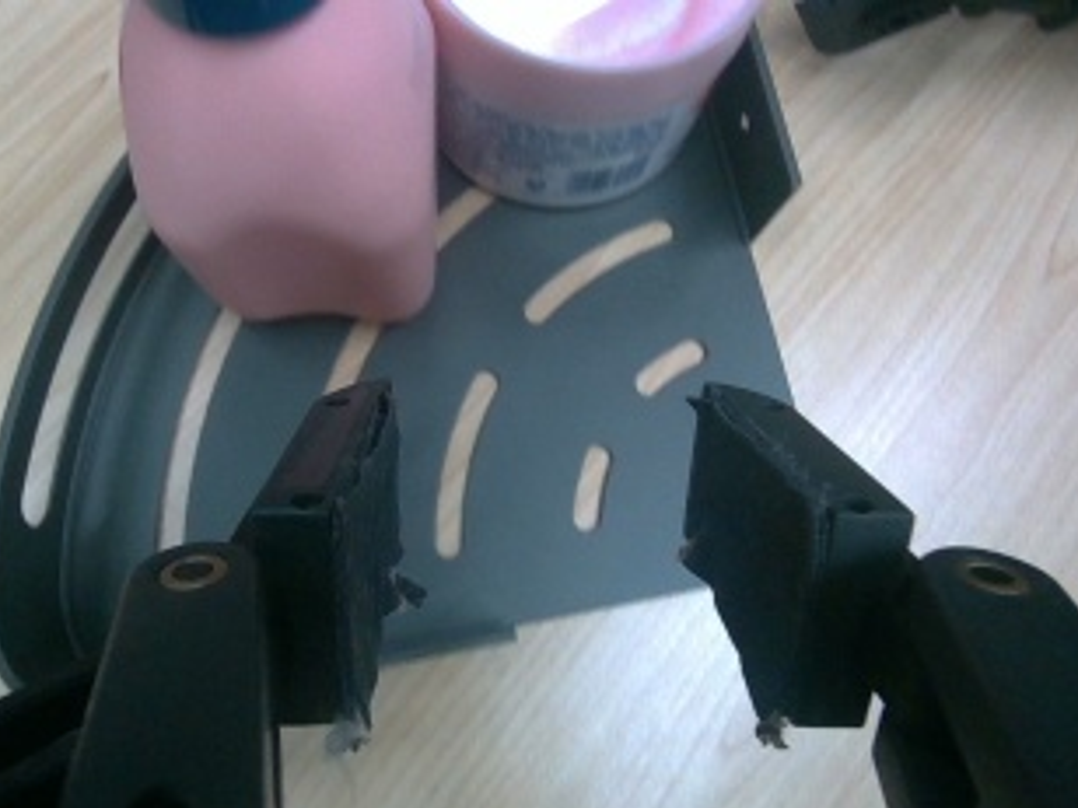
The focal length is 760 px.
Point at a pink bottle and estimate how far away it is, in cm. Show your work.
Position in the image: (278, 159)
Edge pixels: (131, 160), (435, 160)
Size in pixels = 435 - 131 = 304 px
Actual size ~ 6.3 cm
Depth = focal length * actual size / size in pixels = 760 * 6.3 / 304 = 15.8 cm
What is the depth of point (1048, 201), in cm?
25.0
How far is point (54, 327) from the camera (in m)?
0.196
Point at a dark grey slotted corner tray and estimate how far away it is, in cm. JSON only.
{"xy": [575, 351], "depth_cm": 23.4}
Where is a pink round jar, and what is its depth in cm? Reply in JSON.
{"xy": [589, 89], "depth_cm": 18.1}
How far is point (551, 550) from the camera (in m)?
0.222
